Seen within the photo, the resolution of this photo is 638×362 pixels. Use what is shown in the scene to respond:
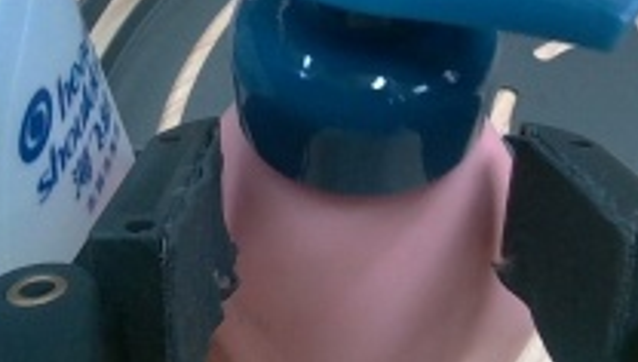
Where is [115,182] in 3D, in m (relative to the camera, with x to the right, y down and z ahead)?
(-0.032, 0.000, 0.103)

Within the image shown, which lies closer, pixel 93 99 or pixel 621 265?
pixel 621 265

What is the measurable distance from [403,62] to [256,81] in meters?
0.02

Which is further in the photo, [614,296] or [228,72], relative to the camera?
[228,72]

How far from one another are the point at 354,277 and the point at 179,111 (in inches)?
6.81

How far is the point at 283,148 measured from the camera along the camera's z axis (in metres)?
0.08

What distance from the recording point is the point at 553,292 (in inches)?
3.59

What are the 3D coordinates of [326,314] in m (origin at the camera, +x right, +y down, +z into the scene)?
(0.001, 0.019, 0.096)

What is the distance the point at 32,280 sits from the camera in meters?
0.07

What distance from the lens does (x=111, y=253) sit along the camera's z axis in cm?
7.2

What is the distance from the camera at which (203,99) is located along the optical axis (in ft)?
0.83

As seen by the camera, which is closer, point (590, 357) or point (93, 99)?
point (590, 357)

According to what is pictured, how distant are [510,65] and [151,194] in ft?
0.69

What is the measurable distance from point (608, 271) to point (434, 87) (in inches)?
1.15

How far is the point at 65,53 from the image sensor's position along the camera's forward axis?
9.7cm

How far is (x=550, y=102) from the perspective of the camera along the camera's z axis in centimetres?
25.0

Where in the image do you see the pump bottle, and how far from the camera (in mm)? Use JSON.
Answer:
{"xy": [369, 323], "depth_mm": 102}

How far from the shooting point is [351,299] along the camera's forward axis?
0.10 meters
